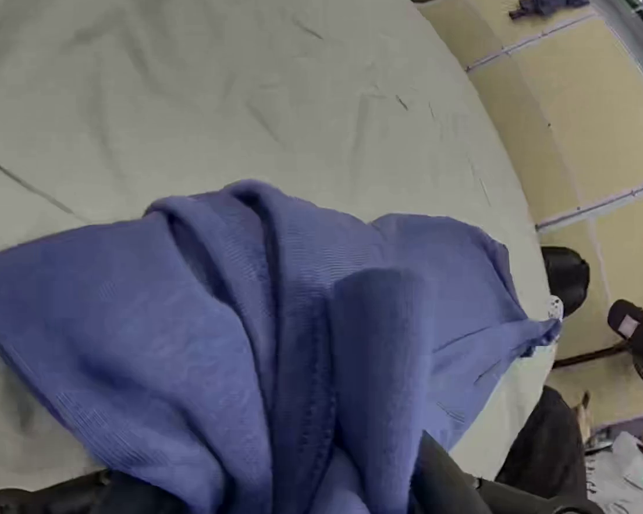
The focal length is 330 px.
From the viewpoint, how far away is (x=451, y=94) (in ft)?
1.968

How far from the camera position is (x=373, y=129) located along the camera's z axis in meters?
0.249

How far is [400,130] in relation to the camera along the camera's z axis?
296 millimetres

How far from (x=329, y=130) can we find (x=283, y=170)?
62 millimetres

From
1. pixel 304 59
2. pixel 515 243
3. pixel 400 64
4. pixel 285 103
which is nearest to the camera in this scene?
pixel 285 103

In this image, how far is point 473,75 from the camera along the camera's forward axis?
159.4 cm

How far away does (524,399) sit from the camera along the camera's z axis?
0.431 meters

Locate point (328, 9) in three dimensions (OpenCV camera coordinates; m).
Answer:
(0.012, -0.254, 0.277)

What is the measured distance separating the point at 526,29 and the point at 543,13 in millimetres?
152

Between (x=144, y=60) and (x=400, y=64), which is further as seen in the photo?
(x=400, y=64)

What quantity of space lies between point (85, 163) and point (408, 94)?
36.6cm

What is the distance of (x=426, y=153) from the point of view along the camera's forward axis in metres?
0.332

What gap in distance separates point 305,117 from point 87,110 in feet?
0.408

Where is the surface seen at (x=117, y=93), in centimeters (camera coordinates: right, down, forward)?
(-7.8, -6.3, 10.1)

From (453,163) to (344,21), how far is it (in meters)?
0.225

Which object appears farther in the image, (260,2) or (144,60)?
(260,2)

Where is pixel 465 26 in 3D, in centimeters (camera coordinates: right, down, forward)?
(92.5, -141.2, 160.8)

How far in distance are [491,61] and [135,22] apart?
202.8 centimetres

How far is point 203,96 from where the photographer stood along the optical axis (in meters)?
0.133

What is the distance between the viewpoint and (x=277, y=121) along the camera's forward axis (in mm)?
167

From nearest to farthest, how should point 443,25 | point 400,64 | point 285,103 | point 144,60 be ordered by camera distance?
point 144,60, point 285,103, point 400,64, point 443,25

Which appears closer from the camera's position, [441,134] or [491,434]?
[491,434]

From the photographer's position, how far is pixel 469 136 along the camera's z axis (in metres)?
0.572
